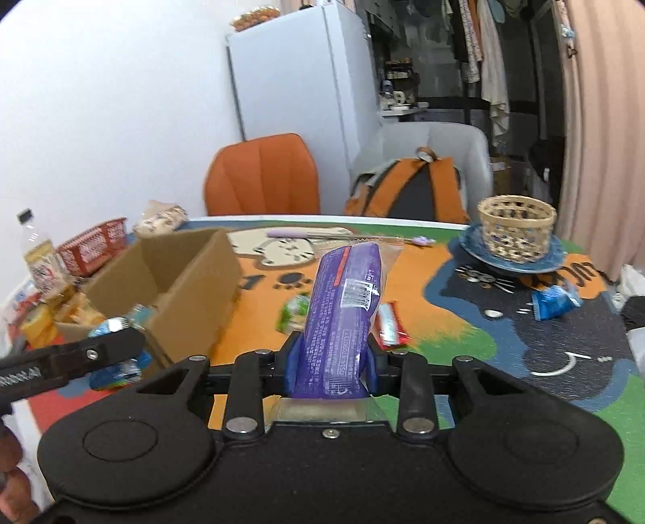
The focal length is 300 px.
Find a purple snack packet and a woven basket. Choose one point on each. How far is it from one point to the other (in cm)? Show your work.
Purple snack packet: pixel (346, 293), depth ~ 13.9 cm
Woven basket: pixel (516, 224), depth ~ 31.6 cm
Gap across the image ~ 22.9 cm
Depth gap = 31.6 - 13.9 = 17.7 cm
Distance = sqrt(gap across the image**2 + depth gap**2) = sqrt(22.9**2 + 17.7**2) = 28.9 cm
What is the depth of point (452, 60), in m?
2.499
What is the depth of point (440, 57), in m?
2.540
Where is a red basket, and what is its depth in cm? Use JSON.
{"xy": [86, 253], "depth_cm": 54.7}
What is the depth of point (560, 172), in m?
1.224
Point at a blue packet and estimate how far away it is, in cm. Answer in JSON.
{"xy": [556, 301], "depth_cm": 26.8}
